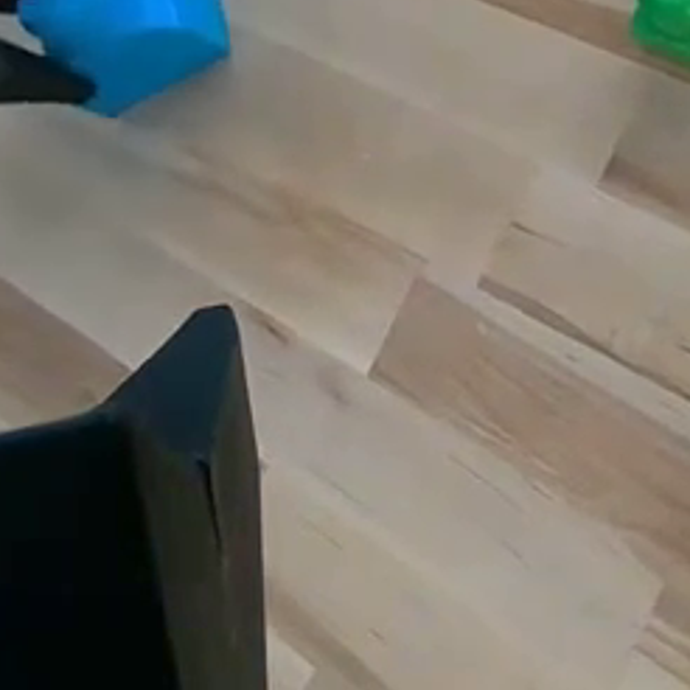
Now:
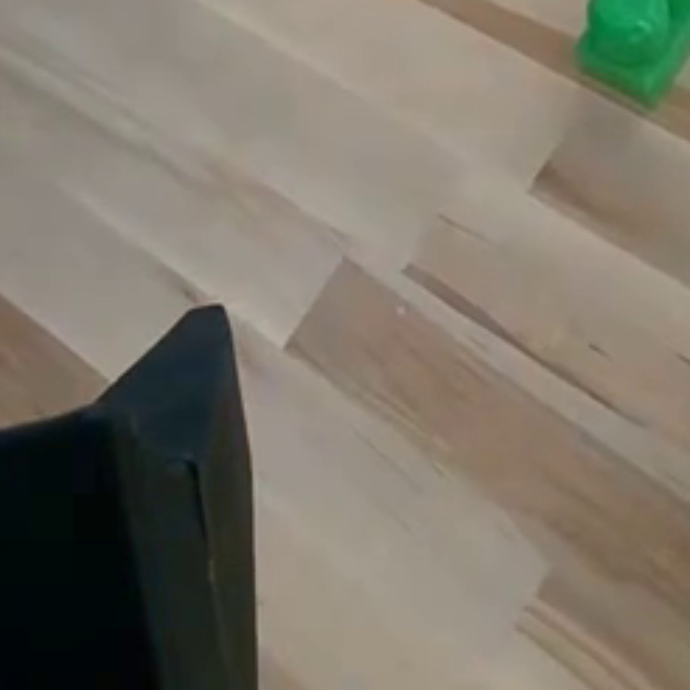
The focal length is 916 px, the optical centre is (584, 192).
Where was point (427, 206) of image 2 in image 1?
[495, 213]
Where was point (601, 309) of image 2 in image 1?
[689, 306]
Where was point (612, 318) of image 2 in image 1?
out of view
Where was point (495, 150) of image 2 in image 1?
[558, 145]
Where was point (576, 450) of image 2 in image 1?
[678, 458]
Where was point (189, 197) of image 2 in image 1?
[257, 228]
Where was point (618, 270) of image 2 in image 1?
out of view
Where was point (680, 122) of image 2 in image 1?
out of view
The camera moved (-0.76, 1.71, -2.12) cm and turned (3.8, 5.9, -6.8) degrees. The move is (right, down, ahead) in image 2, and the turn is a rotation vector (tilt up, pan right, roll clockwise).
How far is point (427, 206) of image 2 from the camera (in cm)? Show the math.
In image 1: (495, 213)
Lens distortion: small
Corrected for the turn = (495, 213) rotated by (-3.8, -5.9, 6.8) degrees = (393, 258)
Shift in y = 258 − 206 = 52 px
Pixels from centre = 258 − 192 = 66 px
Depth = (focal length × move down − pixels from centre × move ahead) / shift = (916 × 1.71 − 66 × (-2.12)) / 52 = (1566.36 − (-139.92)) / 52 = 1706.28 / 52 = 32.8 cm
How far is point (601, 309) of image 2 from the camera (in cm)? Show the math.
In image 1: (689, 306)
Lens distortion: small
Corrected for the turn = (689, 306) rotated by (-3.8, -5.9, 6.8) degrees = (577, 374)
Shift in y = 374 − 309 = 65 px
Pixels from centre = 374 − 192 = 182 px
Depth = (focal length × move down − pixels from centre × move ahead) / shift = (916 × 1.71 − 182 × (-2.12)) / 65 = (1566.36 − (-385.84)) / 65 = 1952.2 / 65 = 30.0 cm
